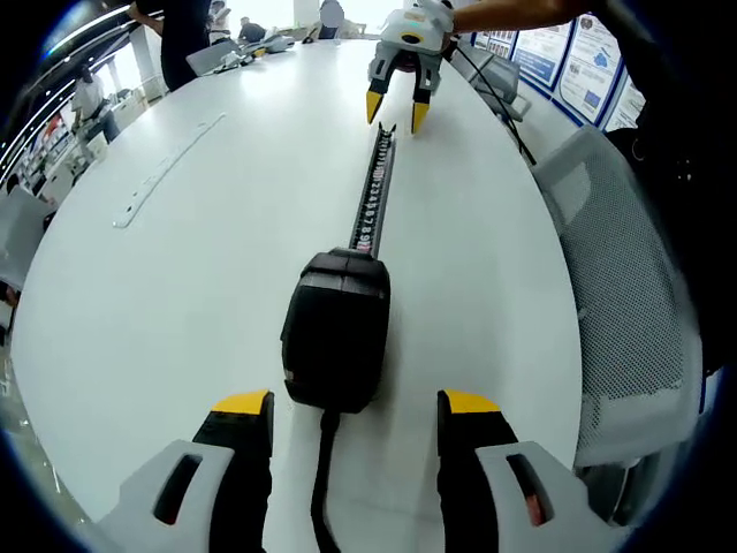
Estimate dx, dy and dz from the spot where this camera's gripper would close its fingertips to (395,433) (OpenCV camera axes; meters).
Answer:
(0.019, 0.046, 0.027)

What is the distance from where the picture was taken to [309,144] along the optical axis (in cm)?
28.5

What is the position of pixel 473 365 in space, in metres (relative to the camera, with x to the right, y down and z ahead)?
(0.090, 0.068, 0.175)

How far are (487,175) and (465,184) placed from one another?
56mm

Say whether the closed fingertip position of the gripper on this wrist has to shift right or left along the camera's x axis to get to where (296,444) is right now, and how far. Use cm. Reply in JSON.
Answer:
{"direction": "left", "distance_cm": 4.9}

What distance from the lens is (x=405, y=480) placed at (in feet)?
0.430

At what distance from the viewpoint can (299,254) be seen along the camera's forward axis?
20.4 centimetres

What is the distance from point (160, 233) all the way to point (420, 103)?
38.0cm

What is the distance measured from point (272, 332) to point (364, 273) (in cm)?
10.7

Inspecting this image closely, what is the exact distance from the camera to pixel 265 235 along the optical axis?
0.694 ft

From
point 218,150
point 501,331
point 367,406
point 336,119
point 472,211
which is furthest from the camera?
point 336,119

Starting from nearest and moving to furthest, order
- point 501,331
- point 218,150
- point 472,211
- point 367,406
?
point 367,406 → point 501,331 → point 472,211 → point 218,150

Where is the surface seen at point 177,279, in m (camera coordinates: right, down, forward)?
(-0.178, -0.002, 0.183)

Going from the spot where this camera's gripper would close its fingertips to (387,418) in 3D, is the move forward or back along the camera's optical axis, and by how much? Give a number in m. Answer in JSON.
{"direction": "forward", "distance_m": 0.032}

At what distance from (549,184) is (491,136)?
147mm

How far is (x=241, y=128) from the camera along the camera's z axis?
31.3cm

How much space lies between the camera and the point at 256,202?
23.1 centimetres

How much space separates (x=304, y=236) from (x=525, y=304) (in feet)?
0.738

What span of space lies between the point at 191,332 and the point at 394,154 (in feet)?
0.980

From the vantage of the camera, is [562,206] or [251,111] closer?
[562,206]

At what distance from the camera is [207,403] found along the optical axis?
139 mm

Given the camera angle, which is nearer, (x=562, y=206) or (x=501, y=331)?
(x=501, y=331)

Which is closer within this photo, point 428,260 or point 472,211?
point 428,260

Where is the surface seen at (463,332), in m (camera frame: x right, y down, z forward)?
(0.083, 0.042, 0.186)

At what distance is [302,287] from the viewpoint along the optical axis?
9.7 centimetres

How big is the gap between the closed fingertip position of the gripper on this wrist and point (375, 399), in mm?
44

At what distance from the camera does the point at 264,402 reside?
0.090 metres
